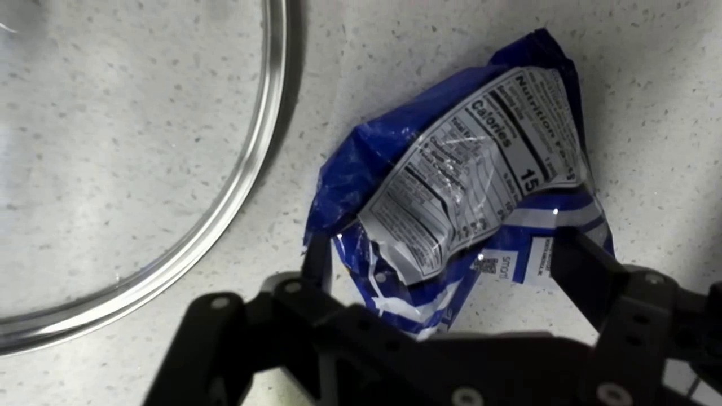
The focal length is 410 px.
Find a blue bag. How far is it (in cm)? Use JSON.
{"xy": [454, 179], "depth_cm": 16.1}
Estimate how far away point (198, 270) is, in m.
0.196
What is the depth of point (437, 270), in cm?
17.7
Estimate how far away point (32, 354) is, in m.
0.192
